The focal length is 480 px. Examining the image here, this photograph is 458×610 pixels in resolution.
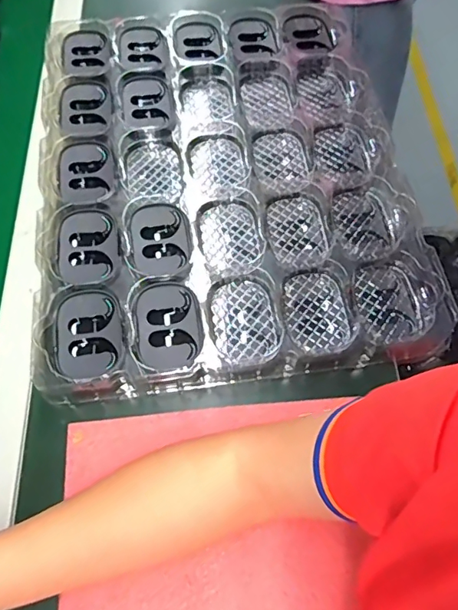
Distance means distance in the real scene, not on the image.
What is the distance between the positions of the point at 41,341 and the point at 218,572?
24.8 cm

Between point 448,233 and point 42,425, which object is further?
point 448,233

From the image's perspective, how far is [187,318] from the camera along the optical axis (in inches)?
17.98

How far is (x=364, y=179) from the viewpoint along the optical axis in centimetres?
53.9

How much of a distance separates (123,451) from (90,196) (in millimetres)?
266

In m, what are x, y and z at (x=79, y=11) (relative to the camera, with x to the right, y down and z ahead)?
(-0.212, -0.416, 0.697)

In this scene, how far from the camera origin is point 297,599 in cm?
37.2

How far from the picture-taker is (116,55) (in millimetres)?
610

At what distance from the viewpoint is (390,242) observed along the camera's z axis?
506 mm

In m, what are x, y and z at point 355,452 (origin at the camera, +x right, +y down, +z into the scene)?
(0.071, 0.082, 0.267)

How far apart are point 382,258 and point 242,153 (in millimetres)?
201

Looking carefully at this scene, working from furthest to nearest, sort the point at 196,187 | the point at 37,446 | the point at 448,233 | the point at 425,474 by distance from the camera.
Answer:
the point at 448,233, the point at 196,187, the point at 37,446, the point at 425,474

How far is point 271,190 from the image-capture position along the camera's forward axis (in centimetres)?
53.5

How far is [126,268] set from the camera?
18.91 inches

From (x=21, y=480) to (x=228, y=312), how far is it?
238 millimetres

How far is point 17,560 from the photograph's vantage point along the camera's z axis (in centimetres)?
35.7

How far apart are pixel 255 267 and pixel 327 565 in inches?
10.84

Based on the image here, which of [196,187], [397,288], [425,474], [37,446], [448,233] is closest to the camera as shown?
[425,474]

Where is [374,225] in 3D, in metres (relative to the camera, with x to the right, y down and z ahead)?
(0.157, -0.085, 0.519)

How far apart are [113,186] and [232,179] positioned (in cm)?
13.0

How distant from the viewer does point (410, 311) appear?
18.53 inches

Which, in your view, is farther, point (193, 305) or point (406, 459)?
point (193, 305)
